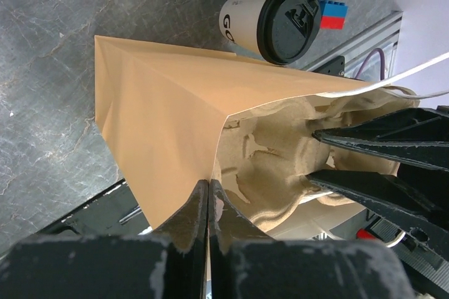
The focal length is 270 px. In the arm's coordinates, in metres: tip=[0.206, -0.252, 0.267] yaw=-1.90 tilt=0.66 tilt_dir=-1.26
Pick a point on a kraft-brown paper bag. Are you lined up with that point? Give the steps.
Kraft-brown paper bag: at (155, 124)
Going straight down, the gripper lands at: (102, 81)
Offset right in the picture ≈ -0.005 m (as if seen from straight overhead; perspective puts the point's pixel right of the landing spot)
Offset up in the picture ≈ 0.013 m (as if seen from straight overhead; perspective puts the point's pixel below the landing spot)
Picture right, in the arm's axes = (cos(yaw), sin(yaw)) = (cos(-1.90), sin(-1.90)) = (-0.323, -0.946)
Picture up, in the arm's axes = (-sin(yaw), cos(yaw)) = (0.946, -0.323)
Move = offset right × picture right + offset up × picture up = -0.005 × (-0.323, -0.946) + 0.013 × (0.946, -0.323) = (0.014, 0.001) m
Goal = tip + move = (0.206, -0.252) + (0.014, 0.001) = (0.220, -0.251) m
Distance to move = √(0.014² + 0.001²) = 0.014 m
Lined up (within 0.02 m)? 0.014 < 0.02, so yes
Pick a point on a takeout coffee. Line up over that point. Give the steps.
Takeout coffee: at (270, 28)
Going straight down, the gripper lands at: (102, 81)
Offset right in the picture ≈ 0.166 m
Offset up in the picture ≈ 0.061 m
Picture right, in the arm's axes = (cos(yaw), sin(yaw)) = (cos(-1.90), sin(-1.90)) = (-0.323, -0.946)
Picture up, in the arm's axes = (-sin(yaw), cos(yaw)) = (0.946, -0.323)
Move = offset right × picture right + offset up × picture up = 0.166 × (-0.323, -0.946) + 0.061 × (0.946, -0.323) = (0.004, -0.177) m
Goal = tip + move = (0.206, -0.252) + (0.004, -0.177) = (0.210, -0.429) m
Distance to move = √(0.004² + (-0.177)²) = 0.177 m
Lined up already (within 0.02 m)? 0.177 ≥ 0.02, so no
